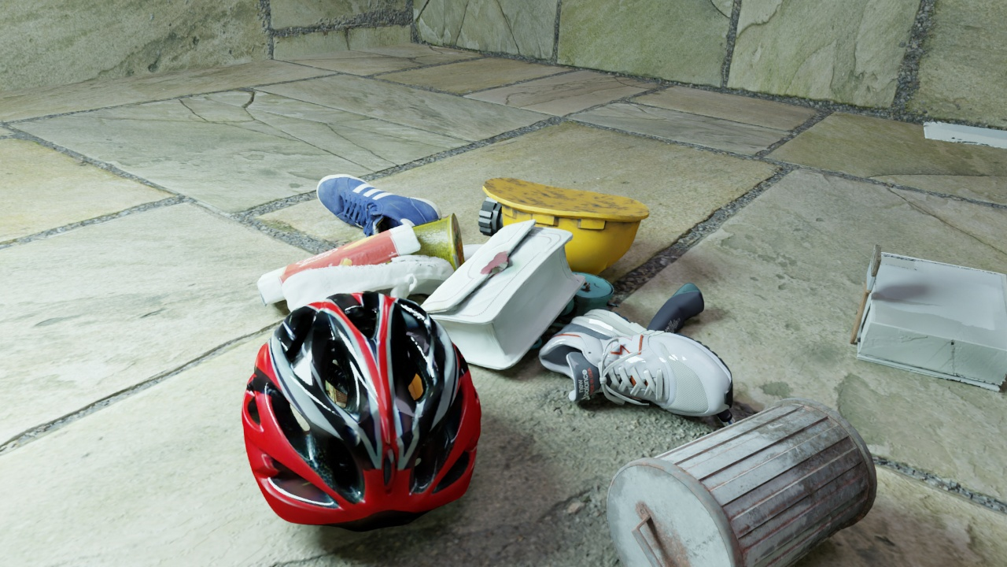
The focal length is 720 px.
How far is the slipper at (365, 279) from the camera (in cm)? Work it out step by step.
Edges: (282, 293), (452, 269)
Real size parallel to the image plane ~ 23.2 cm
Size in pixels = sqrt((452 - 282)**2 + (293 - 269)**2) = 172 px
Distance from the camera = focal length * real size / size in pixels = 720 * 23.2 / 172 = 97.1 cm
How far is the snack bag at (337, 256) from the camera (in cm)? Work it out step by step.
Edges: (259, 291), (415, 235)
Real size parallel to the image plane ~ 23.0 cm
Size in pixels = sqrt((415 - 259)**2 + (291 - 235)**2) = 166 px
Distance from the camera = focal length * real size / size in pixels = 720 * 23.0 / 166 = 99.8 cm
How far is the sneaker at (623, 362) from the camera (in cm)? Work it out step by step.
Edges: (539, 353), (732, 376)
Real size parallel to the image plane ~ 22.2 cm
Size in pixels = sqrt((732 - 539)**2 + (376 - 353)**2) = 194 px
Distance from the camera = focal length * real size / size in pixels = 720 * 22.2 / 194 = 82.4 cm
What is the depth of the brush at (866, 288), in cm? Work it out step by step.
Edges: (880, 245), (851, 344)
Real size parallel to the image plane ~ 13.5 cm
Size in pixels = sqrt((880 - 851)**2 + (344 - 245)**2) = 103 px
Distance from the camera = focal length * real size / size in pixels = 720 * 13.5 / 103 = 94.4 cm
